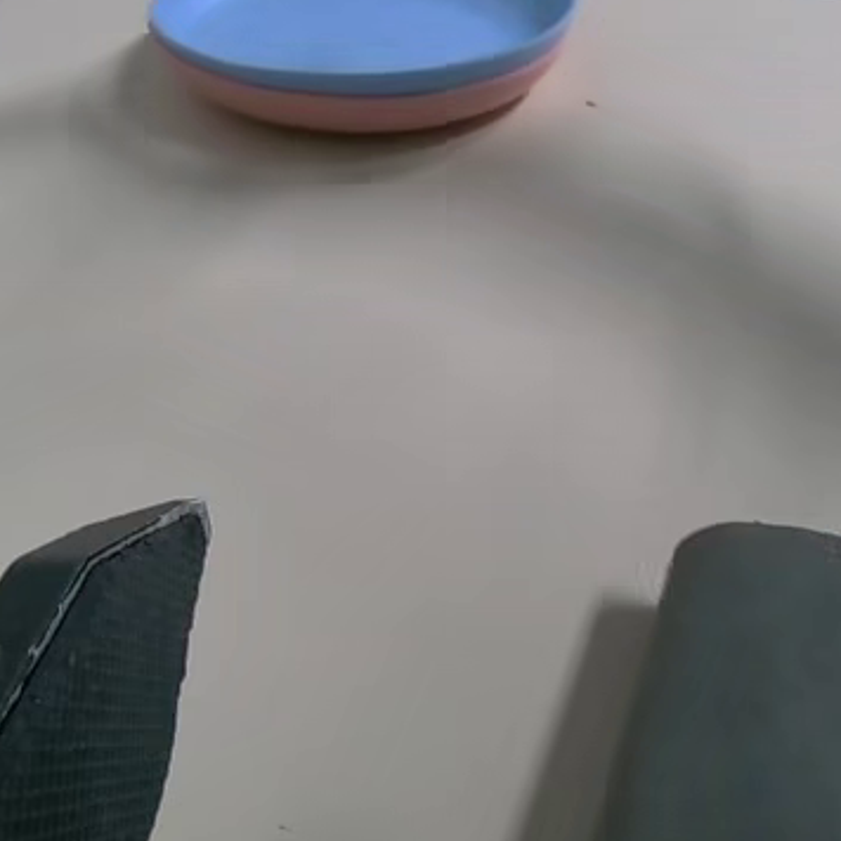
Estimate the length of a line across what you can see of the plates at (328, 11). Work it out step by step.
Physical span: about 19.8 cm
Opposite edges: (152, 11), (572, 11)
Apparent span = 572 - 152 = 420 px
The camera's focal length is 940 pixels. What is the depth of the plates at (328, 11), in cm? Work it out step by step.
Depth = focal length * physical span / apparent span = 940 * 19.8 / 420 = 44.3 cm
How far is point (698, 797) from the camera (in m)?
0.157
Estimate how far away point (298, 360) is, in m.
0.291
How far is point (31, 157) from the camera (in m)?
0.390
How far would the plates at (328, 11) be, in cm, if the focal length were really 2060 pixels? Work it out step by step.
Depth = focal length * physical span / apparent span = 2060 * 19.8 / 420 = 97.1 cm
